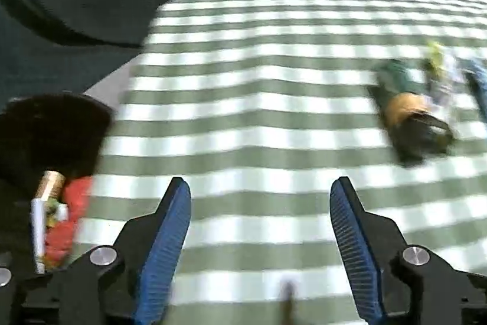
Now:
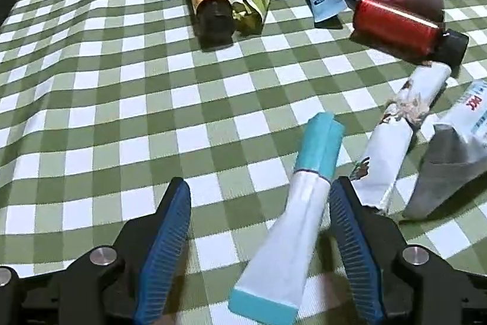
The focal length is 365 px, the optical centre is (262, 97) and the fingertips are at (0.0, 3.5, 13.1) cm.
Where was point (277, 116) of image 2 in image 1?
[473, 252]
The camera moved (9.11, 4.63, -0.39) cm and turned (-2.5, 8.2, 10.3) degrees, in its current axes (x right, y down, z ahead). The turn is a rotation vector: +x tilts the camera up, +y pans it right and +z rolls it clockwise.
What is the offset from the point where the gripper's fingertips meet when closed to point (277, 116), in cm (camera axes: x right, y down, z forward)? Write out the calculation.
In image 1: (473, 252)
Lens distortion: too large to triangulate
Depth by eye ≈ 17.7 cm
Right of the camera = (x − centre x) × depth ÷ focal length = (277 − 262) × 17.7 ÷ 365 = 0.7 cm
Down from the camera = (y − centre y) × depth ÷ focal length = (116 − 97) × 17.7 ÷ 365 = 0.9 cm
From the fingertips = (right, down, depth) − fingertips = (0.7, 0.9, 17.7) − (0.0, 3.5, 13.1) = (0.7, -2.6, 4.6) cm
Would the fingertips close on that exact spot? no
